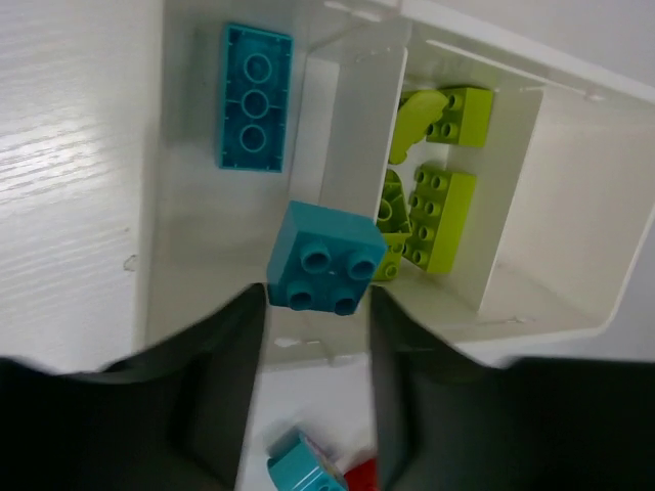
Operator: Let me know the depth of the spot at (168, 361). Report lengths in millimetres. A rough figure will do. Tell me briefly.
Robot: Looking through the camera, the spot at (168, 361) is about 78mm away.
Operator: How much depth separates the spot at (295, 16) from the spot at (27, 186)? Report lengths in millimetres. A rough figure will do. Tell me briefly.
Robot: The front-to-back separation from the spot at (295, 16) back to the spot at (27, 186) is 25mm.
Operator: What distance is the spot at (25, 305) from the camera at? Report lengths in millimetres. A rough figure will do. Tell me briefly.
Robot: The spot at (25, 305) sits 198mm from the camera.
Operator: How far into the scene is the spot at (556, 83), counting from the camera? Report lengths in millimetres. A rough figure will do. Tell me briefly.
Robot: The range from the camera to the spot at (556, 83) is 189mm.
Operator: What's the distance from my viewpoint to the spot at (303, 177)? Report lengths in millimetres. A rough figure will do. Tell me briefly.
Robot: Relative to the camera, the spot at (303, 177) sits at a depth of 235mm.
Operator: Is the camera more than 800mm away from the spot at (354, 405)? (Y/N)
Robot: N.
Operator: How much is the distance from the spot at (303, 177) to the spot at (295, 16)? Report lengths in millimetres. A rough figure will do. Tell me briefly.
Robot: Measured point to point, the spot at (303, 177) and the spot at (295, 16) are 93mm apart.
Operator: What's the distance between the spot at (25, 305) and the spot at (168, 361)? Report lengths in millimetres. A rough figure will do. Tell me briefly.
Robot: The direct distance between the spot at (25, 305) and the spot at (168, 361) works out to 170mm.
